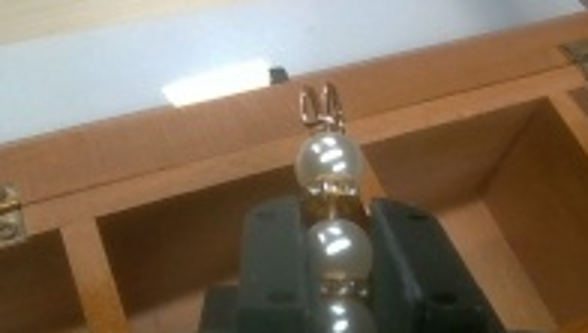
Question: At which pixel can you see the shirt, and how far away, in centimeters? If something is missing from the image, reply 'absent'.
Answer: absent

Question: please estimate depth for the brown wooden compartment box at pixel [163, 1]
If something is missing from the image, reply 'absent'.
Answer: 25.5cm

